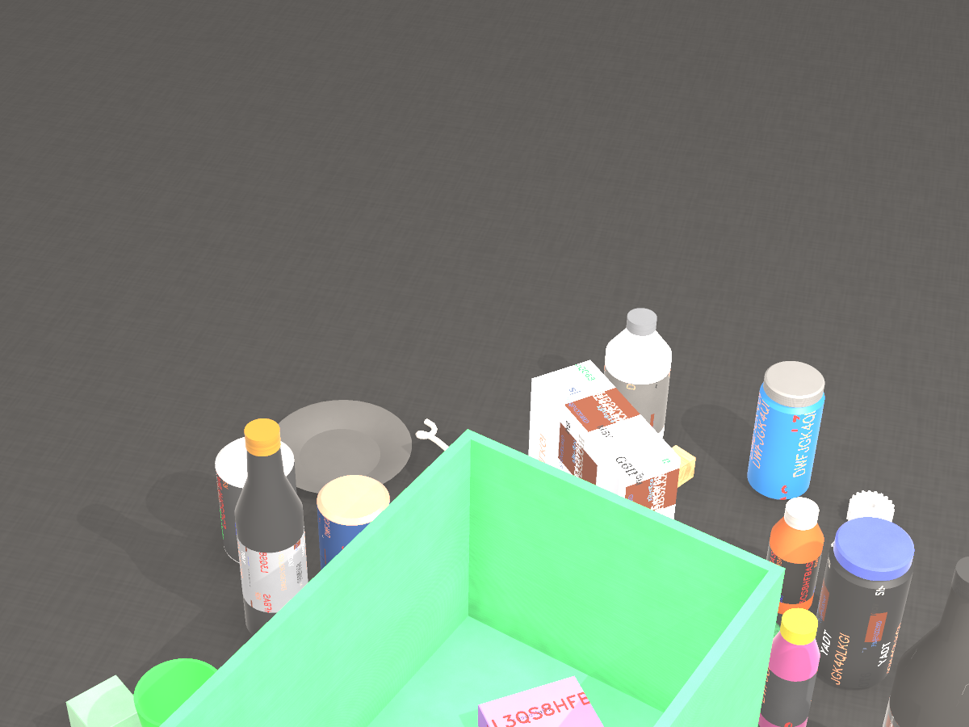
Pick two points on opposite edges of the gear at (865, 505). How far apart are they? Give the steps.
Actual span ≈ 4.5 cm
Edges: (849, 505), (894, 506)
Apparent span = √((894 − 849)² + (506 − 505)²) = 45 px
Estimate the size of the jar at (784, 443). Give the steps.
Actual span ≈ 14.4 cm
Edges: (776, 498), (797, 361)
Apparent span = √((797 − 776)² + (498 − 361)²) = 139 px
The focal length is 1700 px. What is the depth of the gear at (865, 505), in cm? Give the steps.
Distance = focal length × actual span / apparent span = 1700 × 4.5 / 45 = 170.0 cm
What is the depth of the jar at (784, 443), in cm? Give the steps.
Distance = focal length × actual span / apparent span = 1700 × 14.4 / 139 = 176.1 cm
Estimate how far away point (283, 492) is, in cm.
147.0
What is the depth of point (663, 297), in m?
1.995
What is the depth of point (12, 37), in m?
2.479
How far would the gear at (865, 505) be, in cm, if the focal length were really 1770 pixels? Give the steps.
Distance = focal length × actual span / apparent span = 1770 × 4.5 / 45 = 177.0 cm
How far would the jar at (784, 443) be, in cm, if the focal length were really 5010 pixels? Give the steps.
Distance = focal length × actual span / apparent span = 5010 × 14.4 / 139 = 519.0 cm
